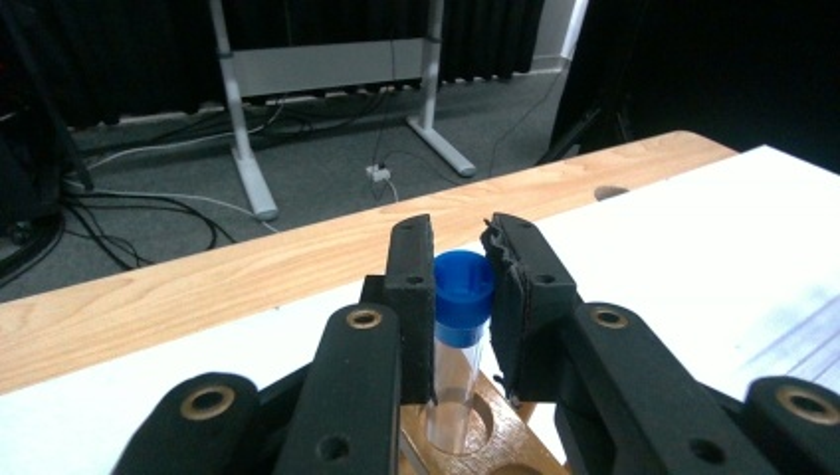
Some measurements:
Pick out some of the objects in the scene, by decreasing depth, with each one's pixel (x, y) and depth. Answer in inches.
black curtain: [100, 60]; 61.9 in
white power adapter: [379, 173]; 60.9 in
grey metal table frame: [276, 70]; 57.7 in
white paper sheet: [734, 264]; 13.4 in

